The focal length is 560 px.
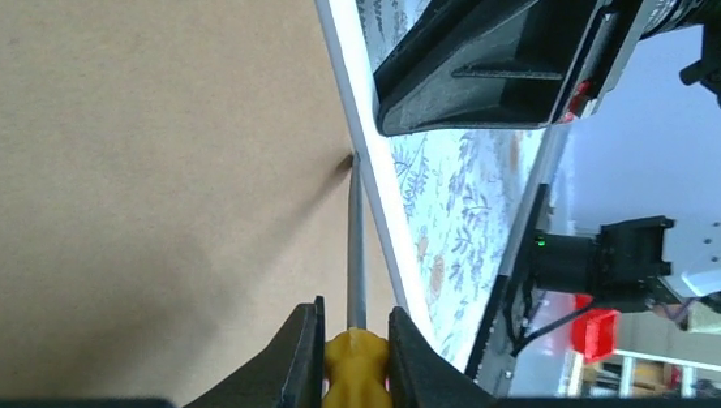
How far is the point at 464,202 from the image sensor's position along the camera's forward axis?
0.414 meters

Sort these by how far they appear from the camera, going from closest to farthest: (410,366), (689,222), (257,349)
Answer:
(410,366) < (257,349) < (689,222)

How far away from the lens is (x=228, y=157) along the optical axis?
0.150m

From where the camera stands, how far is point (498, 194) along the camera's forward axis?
50.4 centimetres

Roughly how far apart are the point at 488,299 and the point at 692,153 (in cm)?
50.7

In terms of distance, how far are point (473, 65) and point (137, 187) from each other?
143mm

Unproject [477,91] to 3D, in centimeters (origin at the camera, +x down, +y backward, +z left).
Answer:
(-4.6, -23.3, -4.8)

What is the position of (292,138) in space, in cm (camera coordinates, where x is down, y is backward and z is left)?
(-2.0, -17.7, 2.1)

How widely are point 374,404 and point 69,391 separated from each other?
0.203 feet

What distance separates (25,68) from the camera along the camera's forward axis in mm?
101

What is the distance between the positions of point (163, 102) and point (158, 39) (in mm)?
14

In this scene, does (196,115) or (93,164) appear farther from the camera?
(196,115)

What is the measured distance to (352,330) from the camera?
12.7cm

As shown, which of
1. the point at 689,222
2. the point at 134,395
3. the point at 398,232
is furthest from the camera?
the point at 689,222

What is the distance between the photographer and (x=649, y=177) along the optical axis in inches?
33.74

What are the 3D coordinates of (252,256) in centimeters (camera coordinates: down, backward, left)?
(1.5, -16.1, 3.1)

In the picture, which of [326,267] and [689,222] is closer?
[326,267]

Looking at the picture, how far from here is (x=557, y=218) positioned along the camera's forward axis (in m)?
0.788

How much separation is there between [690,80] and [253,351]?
0.267 meters

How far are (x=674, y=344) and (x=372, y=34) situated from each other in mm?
4913

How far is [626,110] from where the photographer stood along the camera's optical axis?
80.5cm

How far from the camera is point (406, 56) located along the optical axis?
220 mm

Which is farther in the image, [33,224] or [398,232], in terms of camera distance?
[398,232]
